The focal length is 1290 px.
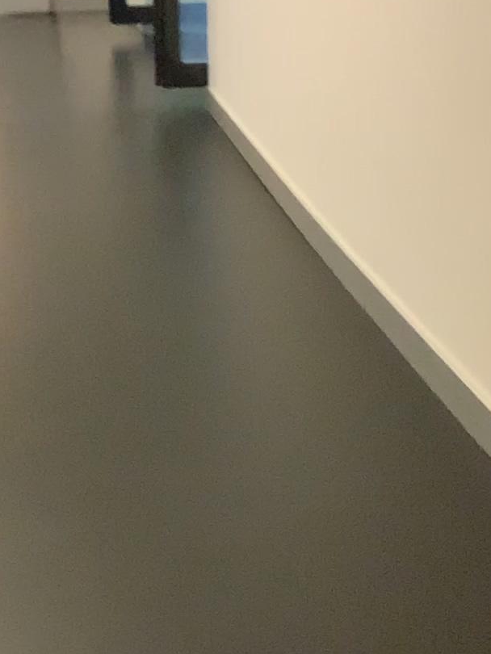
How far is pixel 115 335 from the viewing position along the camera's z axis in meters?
2.68

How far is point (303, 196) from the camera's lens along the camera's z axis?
11.0ft

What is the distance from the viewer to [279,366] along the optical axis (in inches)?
99.0

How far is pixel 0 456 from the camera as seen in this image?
7.08 feet

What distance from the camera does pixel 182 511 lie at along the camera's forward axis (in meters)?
1.97

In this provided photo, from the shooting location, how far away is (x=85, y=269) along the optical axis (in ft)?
10.2

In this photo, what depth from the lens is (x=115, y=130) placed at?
456 cm

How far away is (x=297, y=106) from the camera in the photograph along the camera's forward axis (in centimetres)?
335

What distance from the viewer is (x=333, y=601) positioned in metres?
1.73
